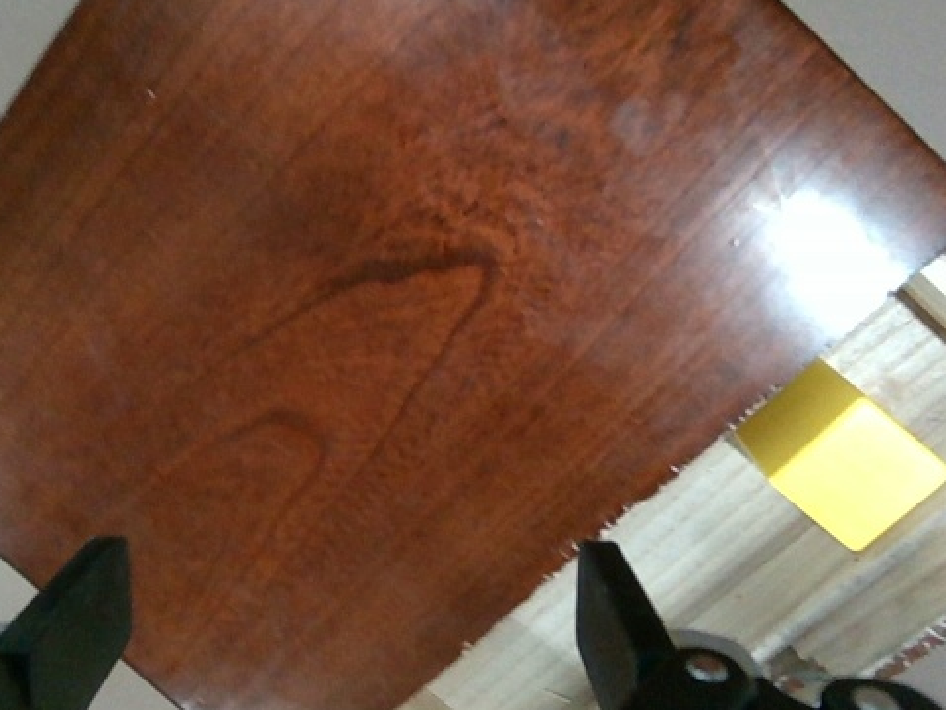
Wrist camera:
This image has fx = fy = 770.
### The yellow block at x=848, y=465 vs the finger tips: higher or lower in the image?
The yellow block at x=848, y=465 is higher in the image.

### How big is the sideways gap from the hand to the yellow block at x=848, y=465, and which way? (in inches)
About 7.2 inches to the right.

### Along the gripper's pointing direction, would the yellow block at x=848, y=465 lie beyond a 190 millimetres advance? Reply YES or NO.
NO.

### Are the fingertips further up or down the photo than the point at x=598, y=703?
In the photo, the fingertips appear further up.

